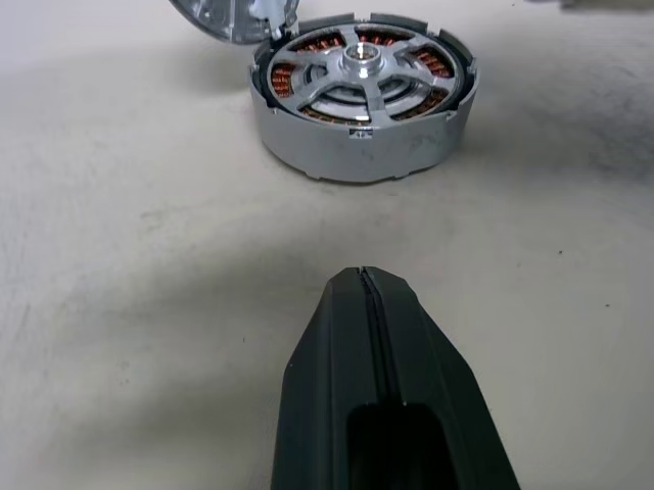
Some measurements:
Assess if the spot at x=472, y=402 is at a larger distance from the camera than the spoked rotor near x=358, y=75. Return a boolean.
false
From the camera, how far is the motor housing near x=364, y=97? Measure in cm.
16.0
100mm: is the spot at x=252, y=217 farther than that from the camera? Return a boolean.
true
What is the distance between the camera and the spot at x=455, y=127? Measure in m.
0.156
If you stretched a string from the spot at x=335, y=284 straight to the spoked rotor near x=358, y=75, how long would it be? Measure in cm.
11.0
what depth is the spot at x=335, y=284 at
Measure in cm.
9.4
